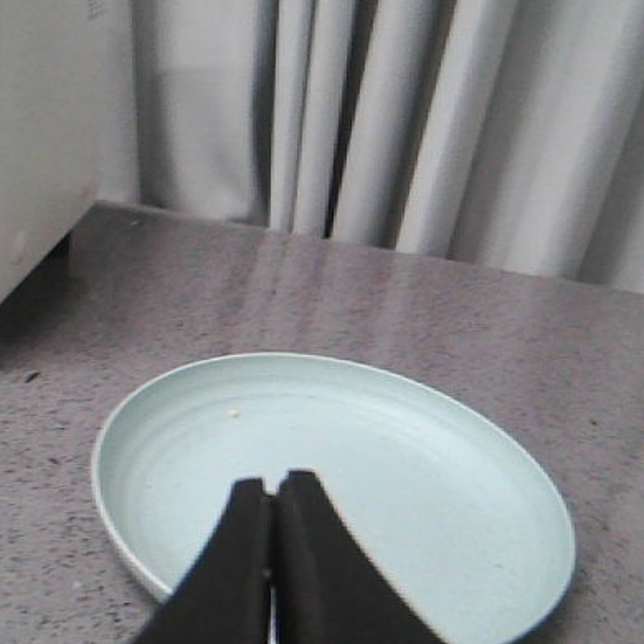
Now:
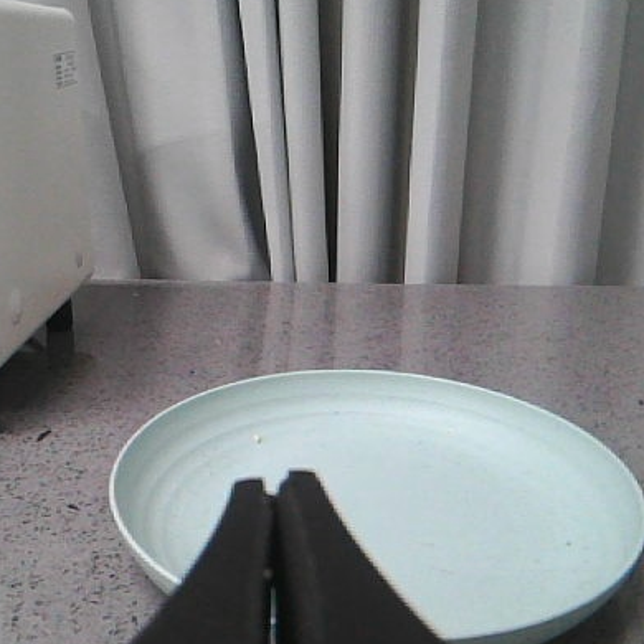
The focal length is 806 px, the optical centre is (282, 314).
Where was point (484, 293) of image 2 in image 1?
[471, 274]
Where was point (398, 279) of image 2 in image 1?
[392, 246]
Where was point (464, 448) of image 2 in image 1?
[423, 453]
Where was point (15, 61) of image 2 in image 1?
[48, 1]
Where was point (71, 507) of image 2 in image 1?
[53, 461]
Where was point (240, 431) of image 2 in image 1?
[218, 405]
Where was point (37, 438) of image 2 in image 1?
[25, 379]
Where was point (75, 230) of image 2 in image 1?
[84, 163]
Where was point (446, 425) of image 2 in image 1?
[410, 427]
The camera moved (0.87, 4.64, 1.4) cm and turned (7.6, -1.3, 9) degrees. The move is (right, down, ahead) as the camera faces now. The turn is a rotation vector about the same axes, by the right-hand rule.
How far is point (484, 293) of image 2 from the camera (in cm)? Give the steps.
Same point in image 1: (471, 274)
Lens distortion: small
Without the rotation = (471, 274) rotated by (-7.6, 1.3, -9) degrees = (490, 350)
Shift in y = 350 - 293 = 57 px
Pixels from centre = 350 - 314 = 36 px
Depth = (focal length × move down - pixels from centre × move ahead) / shift = (806 × 4.64 - 36 × 1.4) / 57 = (3739.84 - 50.4) / 57 = 3689.44 / 57 = 64.7 cm
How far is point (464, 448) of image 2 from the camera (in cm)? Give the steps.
Same point in image 1: (423, 453)
Lens distortion: small
Without the rotation = (423, 453) rotated by (-7.6, 1.3, -9) degrees = (476, 540)
Shift in y = 540 - 448 = 92 px
Pixels from centre = 540 - 314 = 226 px
Depth = (focal length × move down - pixels from centre × move ahead) / shift = (806 × 4.64 - 226 × 1.4) / 92 = (3739.84 - 316.4) / 92 = 3423.44 / 92 = 37.2 cm
